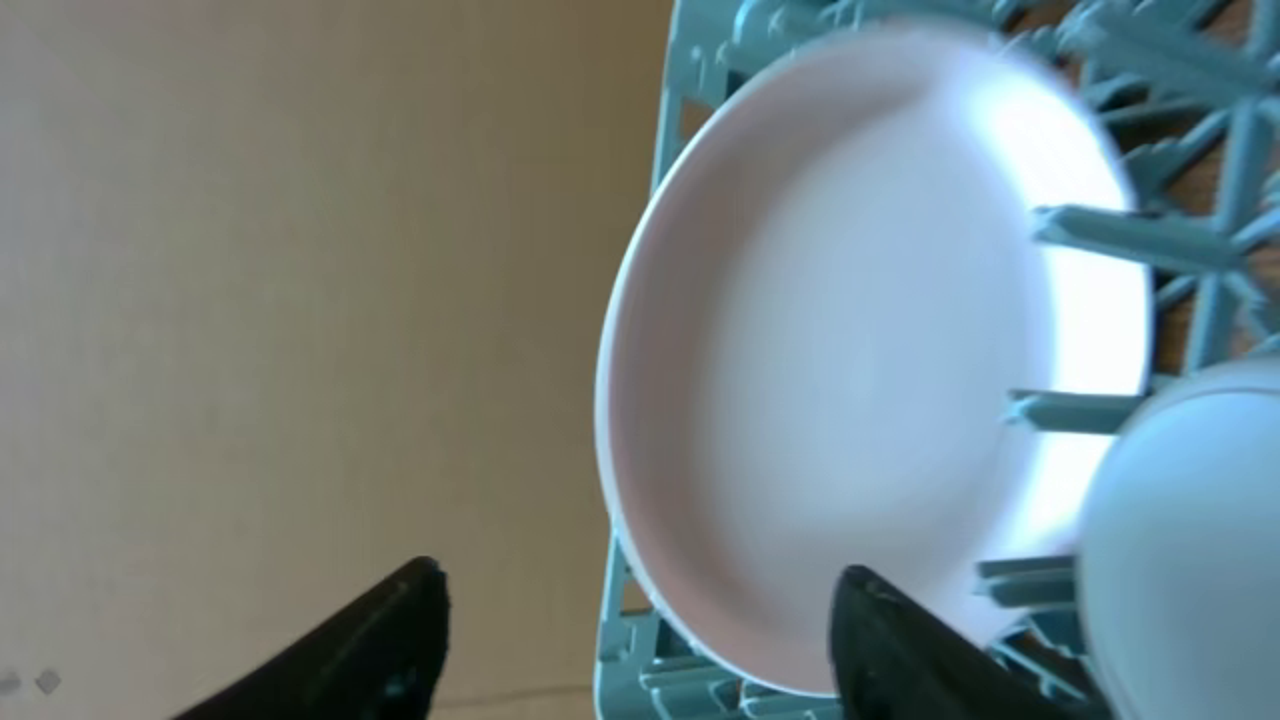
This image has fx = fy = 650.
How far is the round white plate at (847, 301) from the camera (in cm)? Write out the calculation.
Real size ≈ 21.3 cm
Edge pixels: (727, 664), (1004, 54)
Size in the image = √((1004 - 727)² + (664 - 54)²) = 670 px
Depth = focal length × real size / size in the image = 650 × 21.3 / 670 = 20.7 cm
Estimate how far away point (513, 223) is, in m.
0.48
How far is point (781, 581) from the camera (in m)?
0.22
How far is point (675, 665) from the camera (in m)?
0.45
